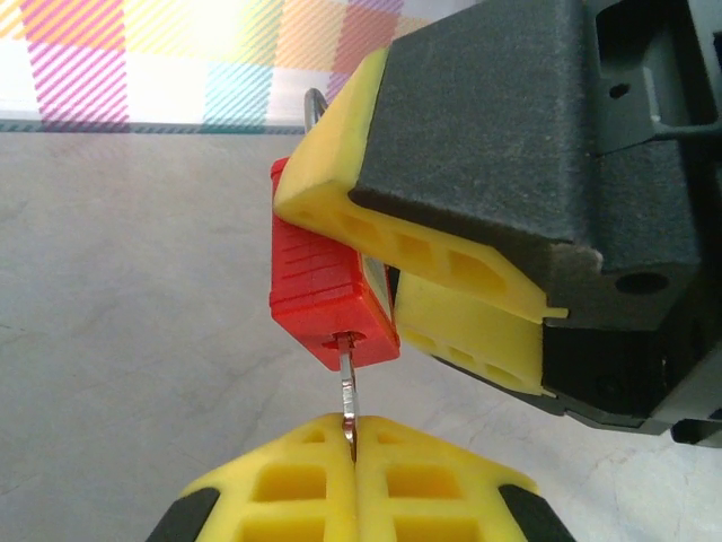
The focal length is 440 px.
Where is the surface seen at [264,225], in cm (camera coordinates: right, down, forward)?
(-9.3, -4.9, 46.0)

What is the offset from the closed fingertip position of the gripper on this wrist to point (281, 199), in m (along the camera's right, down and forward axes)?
(-0.016, -0.051, 0.002)

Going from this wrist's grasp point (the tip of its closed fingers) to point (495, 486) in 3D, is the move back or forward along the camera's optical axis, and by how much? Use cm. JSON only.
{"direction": "back", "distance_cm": 3.0}

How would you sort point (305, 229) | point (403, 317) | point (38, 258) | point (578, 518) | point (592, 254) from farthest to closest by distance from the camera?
point (38, 258) → point (578, 518) → point (403, 317) → point (305, 229) → point (592, 254)

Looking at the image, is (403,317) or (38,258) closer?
(403,317)

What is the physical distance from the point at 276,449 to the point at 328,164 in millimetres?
49

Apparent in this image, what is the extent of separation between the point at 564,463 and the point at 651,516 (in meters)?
0.074

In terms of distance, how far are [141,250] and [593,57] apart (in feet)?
1.269

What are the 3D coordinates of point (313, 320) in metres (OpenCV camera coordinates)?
(-0.009, 0.010, 0.095)

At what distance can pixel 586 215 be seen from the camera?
0.175 ft

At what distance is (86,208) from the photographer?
1.315ft

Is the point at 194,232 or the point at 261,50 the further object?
the point at 261,50

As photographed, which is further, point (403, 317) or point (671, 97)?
point (403, 317)

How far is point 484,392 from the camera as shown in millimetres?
385

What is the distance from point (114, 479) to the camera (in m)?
0.253

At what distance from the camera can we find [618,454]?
379mm

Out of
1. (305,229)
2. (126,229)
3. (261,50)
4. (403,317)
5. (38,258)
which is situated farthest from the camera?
(261,50)

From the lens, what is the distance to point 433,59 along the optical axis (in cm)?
7.6

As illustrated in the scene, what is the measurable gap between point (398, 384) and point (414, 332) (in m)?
0.255

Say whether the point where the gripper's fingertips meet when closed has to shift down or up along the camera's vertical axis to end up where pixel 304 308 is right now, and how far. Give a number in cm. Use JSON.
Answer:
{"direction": "up", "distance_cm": 2.8}

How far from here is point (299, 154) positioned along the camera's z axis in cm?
9.6

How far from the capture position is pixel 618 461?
1.227ft

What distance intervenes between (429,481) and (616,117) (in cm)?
6.3

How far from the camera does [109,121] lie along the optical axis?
51.3cm

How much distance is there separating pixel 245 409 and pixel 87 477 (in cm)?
9.8

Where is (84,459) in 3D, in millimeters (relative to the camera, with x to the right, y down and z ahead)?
(-158, 109, 256)

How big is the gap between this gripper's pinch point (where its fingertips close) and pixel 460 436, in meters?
0.281
